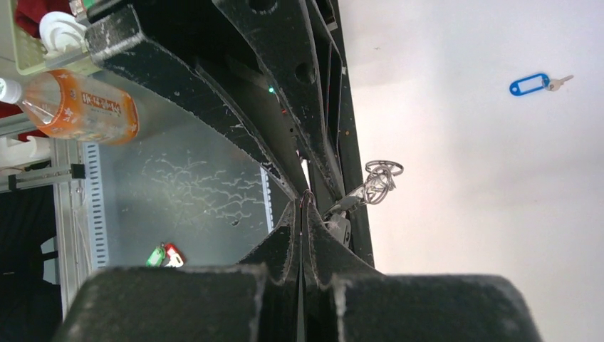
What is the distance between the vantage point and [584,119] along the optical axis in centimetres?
41.0

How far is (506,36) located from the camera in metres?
0.43

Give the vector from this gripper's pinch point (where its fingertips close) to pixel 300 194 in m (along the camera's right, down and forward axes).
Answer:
(0.000, -0.005, 0.005)

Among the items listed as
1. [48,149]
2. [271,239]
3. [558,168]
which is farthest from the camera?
[48,149]

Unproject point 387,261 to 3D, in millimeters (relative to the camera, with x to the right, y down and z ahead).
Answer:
(127, 138, 467)

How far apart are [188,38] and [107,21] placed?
2.4 cm

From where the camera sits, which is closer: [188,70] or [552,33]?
[188,70]

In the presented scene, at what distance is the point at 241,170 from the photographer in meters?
0.52

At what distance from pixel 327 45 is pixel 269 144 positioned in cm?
5.4

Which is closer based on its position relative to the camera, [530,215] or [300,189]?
[300,189]

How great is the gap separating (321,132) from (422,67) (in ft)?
1.30

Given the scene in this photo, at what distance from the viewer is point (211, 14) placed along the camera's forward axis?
0.340 feet

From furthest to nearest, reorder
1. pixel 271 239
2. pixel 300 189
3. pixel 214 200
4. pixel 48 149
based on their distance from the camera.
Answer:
pixel 48 149
pixel 214 200
pixel 300 189
pixel 271 239

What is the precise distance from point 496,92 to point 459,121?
0.06 m

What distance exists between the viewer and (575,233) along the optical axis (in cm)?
40.9

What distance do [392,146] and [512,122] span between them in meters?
0.17

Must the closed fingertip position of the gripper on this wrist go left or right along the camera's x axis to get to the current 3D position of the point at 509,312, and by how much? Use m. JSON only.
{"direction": "right", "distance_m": 0.022}

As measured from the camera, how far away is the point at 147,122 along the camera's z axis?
0.57 meters

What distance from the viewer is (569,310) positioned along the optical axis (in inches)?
16.07

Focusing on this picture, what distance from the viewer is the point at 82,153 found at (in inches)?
23.90

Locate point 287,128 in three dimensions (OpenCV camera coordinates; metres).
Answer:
(-0.009, -0.023, 0.164)

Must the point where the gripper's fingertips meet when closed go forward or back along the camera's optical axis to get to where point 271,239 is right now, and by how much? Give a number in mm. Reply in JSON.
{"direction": "back", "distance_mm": 54}

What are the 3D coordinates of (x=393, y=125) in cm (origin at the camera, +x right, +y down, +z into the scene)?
(13.6, -6.9, 47.0)

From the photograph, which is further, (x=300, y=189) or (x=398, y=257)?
(x=398, y=257)

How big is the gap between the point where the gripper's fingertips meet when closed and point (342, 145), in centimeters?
35.3

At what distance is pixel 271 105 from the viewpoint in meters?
0.15

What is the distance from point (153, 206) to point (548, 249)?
631 mm
